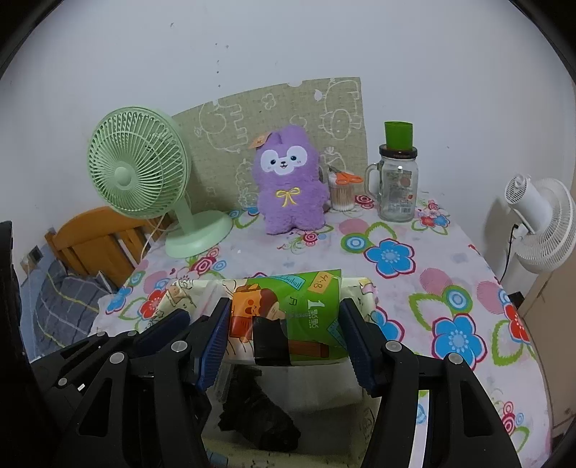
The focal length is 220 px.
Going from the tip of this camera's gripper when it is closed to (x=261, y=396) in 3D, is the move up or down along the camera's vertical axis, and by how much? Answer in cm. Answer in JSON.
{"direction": "down", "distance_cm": 10.2}

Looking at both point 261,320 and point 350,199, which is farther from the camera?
point 350,199

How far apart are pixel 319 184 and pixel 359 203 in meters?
0.121

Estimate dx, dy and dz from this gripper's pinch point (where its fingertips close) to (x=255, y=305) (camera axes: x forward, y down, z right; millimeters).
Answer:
(-18, -6, -17)

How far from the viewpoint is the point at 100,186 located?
0.983 ft

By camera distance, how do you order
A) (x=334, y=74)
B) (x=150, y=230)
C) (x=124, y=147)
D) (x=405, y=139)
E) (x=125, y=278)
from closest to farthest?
(x=124, y=147) → (x=405, y=139) → (x=334, y=74) → (x=150, y=230) → (x=125, y=278)

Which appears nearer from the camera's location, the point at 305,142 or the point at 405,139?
the point at 405,139

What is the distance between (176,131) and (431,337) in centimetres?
44.0

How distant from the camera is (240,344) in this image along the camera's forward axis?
104 mm

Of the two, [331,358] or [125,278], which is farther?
[125,278]

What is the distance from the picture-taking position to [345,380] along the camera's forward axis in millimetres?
123

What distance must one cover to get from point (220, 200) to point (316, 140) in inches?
11.26

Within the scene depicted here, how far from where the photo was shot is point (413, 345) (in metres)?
0.201

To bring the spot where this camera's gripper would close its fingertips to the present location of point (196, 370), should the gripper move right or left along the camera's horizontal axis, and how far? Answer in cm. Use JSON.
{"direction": "left", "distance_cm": 3.3}

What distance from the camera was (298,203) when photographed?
39.4 centimetres

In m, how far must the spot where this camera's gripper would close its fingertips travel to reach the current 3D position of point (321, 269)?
0.210

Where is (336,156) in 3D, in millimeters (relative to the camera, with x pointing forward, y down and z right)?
(466, -205, 113)

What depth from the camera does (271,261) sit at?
371mm

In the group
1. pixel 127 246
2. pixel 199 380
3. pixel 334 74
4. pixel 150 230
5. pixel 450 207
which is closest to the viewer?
pixel 199 380

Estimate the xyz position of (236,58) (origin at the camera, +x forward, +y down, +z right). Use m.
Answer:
(0.339, -0.404, -0.106)

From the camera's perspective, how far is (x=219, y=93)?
15.42 inches

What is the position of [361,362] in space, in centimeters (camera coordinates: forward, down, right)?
(7.4, 4.5, 2.9)

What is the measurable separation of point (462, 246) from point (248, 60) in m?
0.557

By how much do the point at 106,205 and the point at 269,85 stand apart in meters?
0.642

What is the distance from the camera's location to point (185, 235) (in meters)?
0.461

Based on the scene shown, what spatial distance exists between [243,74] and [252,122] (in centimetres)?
11.7

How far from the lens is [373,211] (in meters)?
0.435
